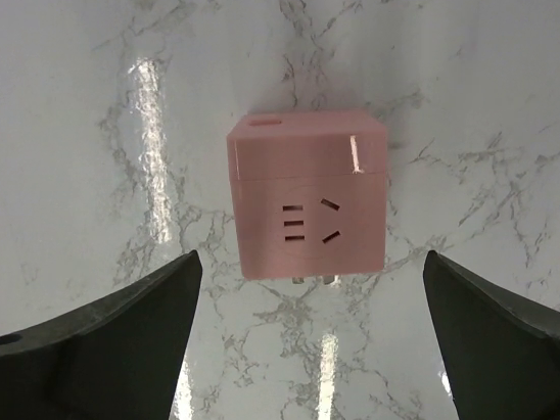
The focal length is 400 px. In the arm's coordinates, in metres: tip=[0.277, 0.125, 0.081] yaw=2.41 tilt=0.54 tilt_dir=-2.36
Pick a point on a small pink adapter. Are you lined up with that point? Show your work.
Small pink adapter: at (308, 171)
Spot straight below the gripper: (310, 253)
Offset right in the image ≈ 0.000 m
Offset up in the image ≈ 0.034 m
Image right, in the arm's axes = (cos(yaw), sin(yaw)) = (cos(2.41), sin(2.41)) = (-0.744, 0.668)
Image up, in the arm's axes = (-sin(yaw), cos(yaw)) = (-0.668, -0.744)
Move = offset right × image right + offset up × image up = 0.000 × (-0.744, 0.668) + 0.034 × (-0.668, -0.744) = (-0.023, -0.025) m
New position = tip + move = (0.277, 0.125) + (-0.023, -0.025) = (0.254, 0.100) m
Distance to move = √((-0.023)² + (-0.025)²) = 0.034 m
Lined up (within 0.02 m)? 0.034 ≥ 0.02, so no
